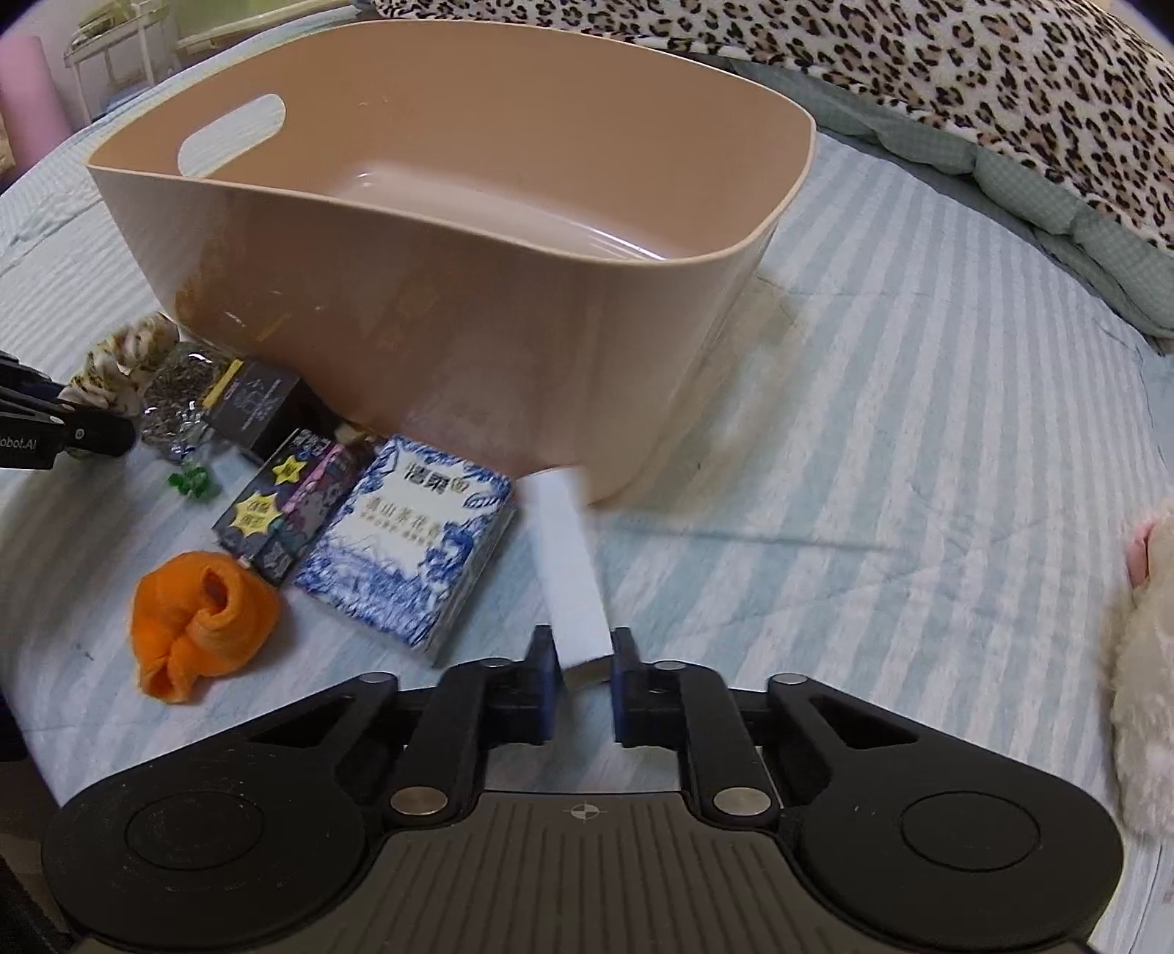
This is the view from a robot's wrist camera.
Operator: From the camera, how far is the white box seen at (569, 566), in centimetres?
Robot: 13.4 cm
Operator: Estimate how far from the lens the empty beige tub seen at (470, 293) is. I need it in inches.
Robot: 4.2 in
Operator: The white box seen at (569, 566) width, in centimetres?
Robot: 1.5 cm
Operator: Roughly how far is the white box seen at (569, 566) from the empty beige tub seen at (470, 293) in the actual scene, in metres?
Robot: 0.068 m
